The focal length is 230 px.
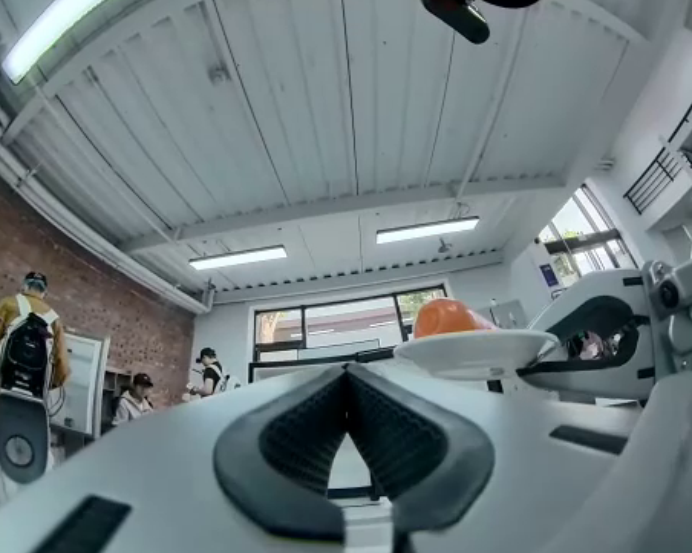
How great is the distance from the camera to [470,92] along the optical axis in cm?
131.3

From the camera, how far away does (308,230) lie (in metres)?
2.640

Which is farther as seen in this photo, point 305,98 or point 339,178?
point 339,178

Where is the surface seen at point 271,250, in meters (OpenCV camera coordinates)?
(-0.756, -0.259, 2.273)

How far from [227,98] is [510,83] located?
2.108 meters

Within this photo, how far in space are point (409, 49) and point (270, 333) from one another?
409.8 cm

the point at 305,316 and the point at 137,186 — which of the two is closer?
the point at 137,186

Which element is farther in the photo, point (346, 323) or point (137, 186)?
point (346, 323)

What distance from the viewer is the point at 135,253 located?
2.189 metres

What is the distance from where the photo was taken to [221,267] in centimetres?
311.7

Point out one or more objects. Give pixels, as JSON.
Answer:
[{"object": "red brick wall", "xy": [5, 261]}]

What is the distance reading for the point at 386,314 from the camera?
12.722 feet

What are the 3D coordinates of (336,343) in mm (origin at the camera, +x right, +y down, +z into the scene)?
(-161, 1116, 3770)

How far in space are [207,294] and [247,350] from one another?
3.831 ft

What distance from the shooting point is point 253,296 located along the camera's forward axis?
12.297ft

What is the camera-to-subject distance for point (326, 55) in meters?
1.052

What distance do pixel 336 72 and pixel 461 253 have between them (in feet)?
11.187

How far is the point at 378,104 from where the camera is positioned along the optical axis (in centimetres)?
139.6
